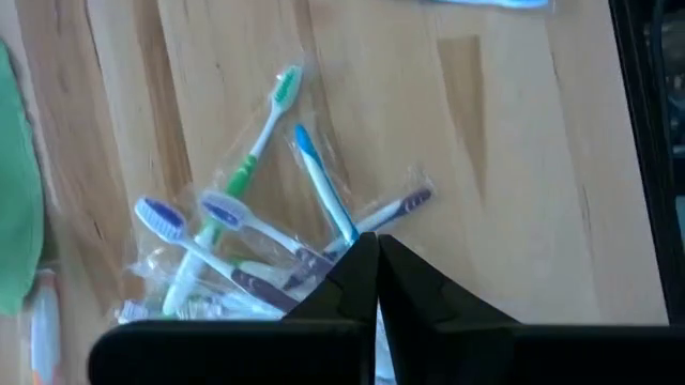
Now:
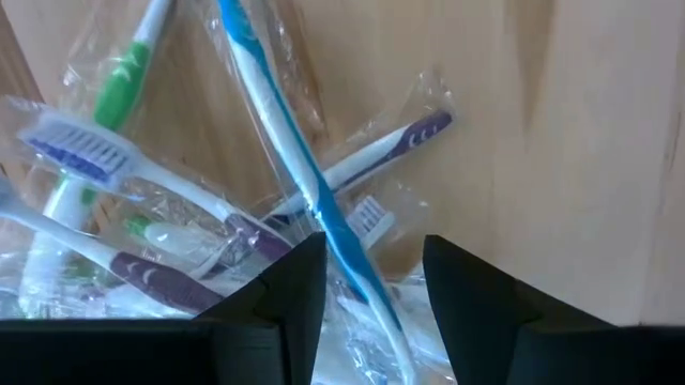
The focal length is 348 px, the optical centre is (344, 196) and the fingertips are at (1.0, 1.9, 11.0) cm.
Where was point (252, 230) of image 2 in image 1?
[311, 257]
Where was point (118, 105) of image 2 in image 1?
[241, 187]
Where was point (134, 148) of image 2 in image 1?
[247, 208]
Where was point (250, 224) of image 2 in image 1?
[312, 254]
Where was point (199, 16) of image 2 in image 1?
[286, 140]
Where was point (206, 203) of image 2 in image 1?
[284, 241]
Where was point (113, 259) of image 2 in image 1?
[232, 272]
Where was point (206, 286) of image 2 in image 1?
[285, 293]
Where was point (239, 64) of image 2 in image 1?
[307, 165]
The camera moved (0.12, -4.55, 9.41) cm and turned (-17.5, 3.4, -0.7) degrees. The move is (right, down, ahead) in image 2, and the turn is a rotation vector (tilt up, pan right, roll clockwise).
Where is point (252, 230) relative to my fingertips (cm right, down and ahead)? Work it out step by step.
Same point in image 1: (311, 257)
Lens distortion: small
With the camera's turn undone = (311, 257) rotated by (17.5, -3.4, 0.7) degrees = (290, 149)
Parallax in y = 149 − 230 = -81 px
Pixels from centre = 149 − 196 = -47 px
Depth = (focal length × move down − pixels from centre × move ahead) ÷ parallax = (348 × (-4.55) − (-47) × 9.41) ÷ (-81) = (-1583.4 − (-442.27)) ÷ (-81) = -1141.13 ÷ (-81) = 14.1 cm
Right of the camera = (x − centre x) × depth ÷ focal length = (252 − 344) × 14.1 ÷ 348 = -3.7 cm
Down from the camera = (y − centre y) × depth ÷ focal length = (230 − 196) × 14.1 ÷ 348 = 1.4 cm
From the fingertips = (right, down, depth) − fingertips = (-3.7, 1.4, 14.1) − (1.0, 1.9, 11.0) = (-4.7, -0.5, 3.1) cm
Between the fingers? no
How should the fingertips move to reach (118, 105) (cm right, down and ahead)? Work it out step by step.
Same point in image 1: (241, 187)
Lens distortion: small
With the camera's turn undone = (241, 187) rotated by (17.5, -3.4, 0.7) degrees = (212, 73)
Parallax in x = 212 − 118 = 94 px
Pixels from centre = 212 − 344 = -132 px
Depth = (focal length × move right − pixels from centre × move ahead) ÷ parallax = (348 × 0.12 − (-132) × 9.41) ÷ 94 = (41.76 − (-1242.12)) ÷ 94 = 1283.88 ÷ 94 = 13.7 cm
Right of the camera ≈ -9.1 cm
Down from the camera ≈ -3.6 cm
From the fingertips = (right, down, depth) − fingertips = (-9.1, -3.6, 13.7) − (1.0, 1.9, 11.0) = (-10.1, -5.5, 2.7) cm
Between the fingers? no
